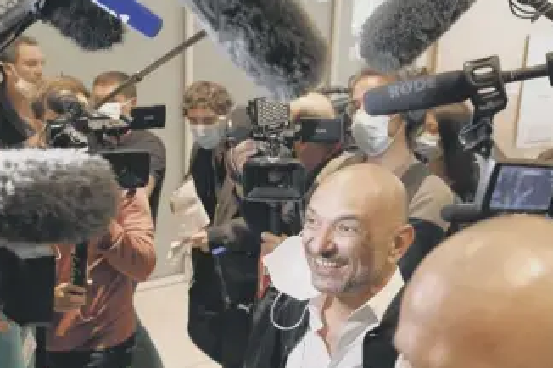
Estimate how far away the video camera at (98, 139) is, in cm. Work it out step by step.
Opposite edges: (47, 126), (162, 126)
Actual span ≈ 27.4 cm
Apparent span = 162 - 47 = 115 px
Focal length ≈ 740 px
Depth = focal length * actual span / apparent span = 740 * 27.4 / 115 = 176.3 cm
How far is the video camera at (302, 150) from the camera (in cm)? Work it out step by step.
Opposite edges: (226, 167), (341, 144)
Actual span ≈ 32.0 cm
Apparent span = sqrt((341 - 226)^2 + (167 - 144)^2) = 117 px
Depth = focal length * actual span / apparent span = 740 * 32.0 / 117 = 202.4 cm
